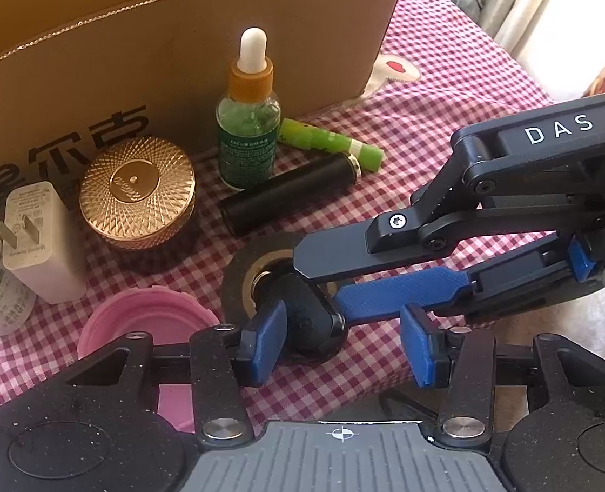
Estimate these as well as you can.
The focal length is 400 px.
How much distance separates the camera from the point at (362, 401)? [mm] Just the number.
190
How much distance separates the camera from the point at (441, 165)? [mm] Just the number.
249
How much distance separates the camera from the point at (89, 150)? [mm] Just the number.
176
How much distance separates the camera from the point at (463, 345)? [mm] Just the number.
89
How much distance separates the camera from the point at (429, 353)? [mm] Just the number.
95
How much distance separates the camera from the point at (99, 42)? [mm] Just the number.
129
